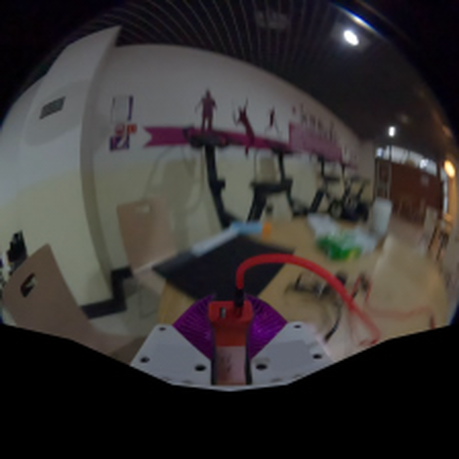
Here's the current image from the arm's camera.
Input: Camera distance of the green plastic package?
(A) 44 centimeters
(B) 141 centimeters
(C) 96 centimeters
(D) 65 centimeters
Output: (A)
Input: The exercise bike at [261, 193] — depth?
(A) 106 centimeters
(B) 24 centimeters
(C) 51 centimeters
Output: (A)
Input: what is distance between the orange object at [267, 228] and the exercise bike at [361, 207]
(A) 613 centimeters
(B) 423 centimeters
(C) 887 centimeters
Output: (B)
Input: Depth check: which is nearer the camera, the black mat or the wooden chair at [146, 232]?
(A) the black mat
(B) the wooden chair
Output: (A)
